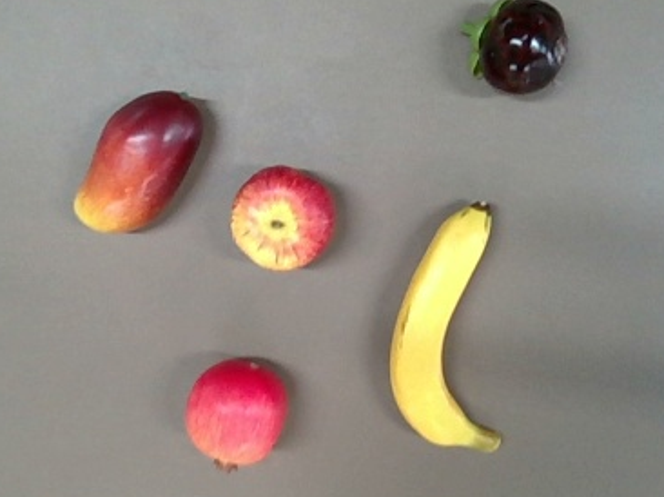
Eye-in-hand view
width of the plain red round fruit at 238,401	8.0 cm
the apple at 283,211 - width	7.2 cm
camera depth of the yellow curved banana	52.7 cm
